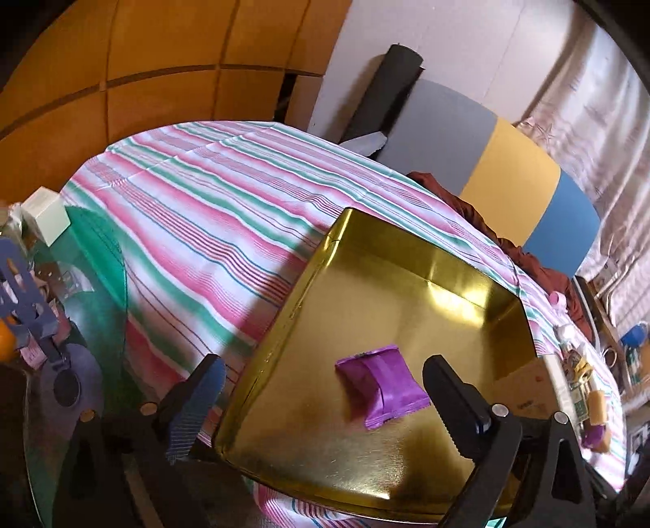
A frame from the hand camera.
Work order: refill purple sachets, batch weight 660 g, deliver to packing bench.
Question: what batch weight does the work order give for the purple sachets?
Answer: The work order gives a batch weight of 660 g.

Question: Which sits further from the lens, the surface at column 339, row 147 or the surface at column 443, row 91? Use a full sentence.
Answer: In this photo, of the surface at column 443, row 91 and the surface at column 339, row 147, the more distant one is the surface at column 443, row 91.

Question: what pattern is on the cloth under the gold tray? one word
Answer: stripes

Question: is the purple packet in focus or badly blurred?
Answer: reasonably in focus

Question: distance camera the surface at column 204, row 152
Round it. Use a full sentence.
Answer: Along the camera's viewing axis, the surface at column 204, row 152 is 15 inches out.

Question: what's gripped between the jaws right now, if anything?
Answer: nothing, the jaws are open

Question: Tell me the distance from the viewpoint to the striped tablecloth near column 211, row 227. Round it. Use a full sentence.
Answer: The photo places the striped tablecloth near column 211, row 227 at a depth of 10 inches.

